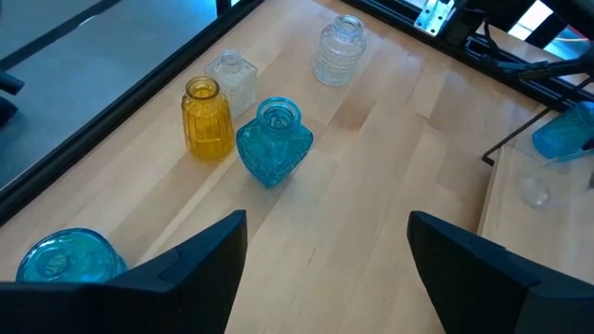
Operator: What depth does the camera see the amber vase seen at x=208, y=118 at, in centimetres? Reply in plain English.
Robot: The distance from the camera to the amber vase seen at x=208, y=118 is 35.1 cm.
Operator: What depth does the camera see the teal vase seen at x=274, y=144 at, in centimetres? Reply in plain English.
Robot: The distance from the camera to the teal vase seen at x=274, y=144 is 32.8 cm.
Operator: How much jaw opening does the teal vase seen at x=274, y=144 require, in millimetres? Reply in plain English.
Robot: The real-world width of the teal vase seen at x=274, y=144 is close to 76 mm.
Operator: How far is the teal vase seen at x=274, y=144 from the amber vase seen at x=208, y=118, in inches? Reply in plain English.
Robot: As the crow flies, the teal vase seen at x=274, y=144 to the amber vase seen at x=208, y=118 is 3.5 in.
